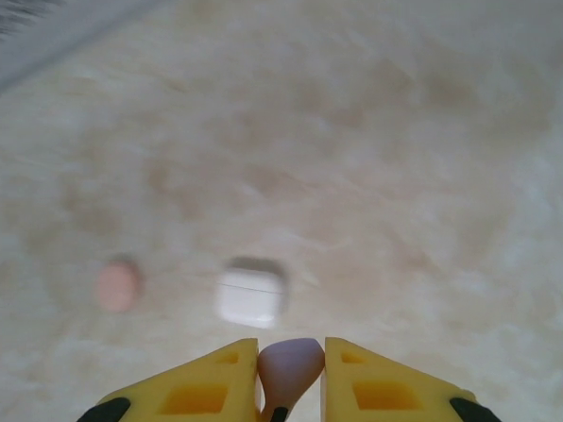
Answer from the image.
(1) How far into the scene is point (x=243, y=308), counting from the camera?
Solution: 11.7 in.
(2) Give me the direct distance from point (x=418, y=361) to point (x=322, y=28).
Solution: 11.4 in.
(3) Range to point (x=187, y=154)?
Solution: 14.9 in.
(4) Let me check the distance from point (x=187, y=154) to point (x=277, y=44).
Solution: 5.4 in.
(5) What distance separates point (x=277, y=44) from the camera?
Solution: 14.1 in.
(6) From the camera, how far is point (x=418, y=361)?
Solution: 10.0 in.
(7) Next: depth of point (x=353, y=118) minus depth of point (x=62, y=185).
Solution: -5.6 in.
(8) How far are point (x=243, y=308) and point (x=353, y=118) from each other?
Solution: 7.1 in.
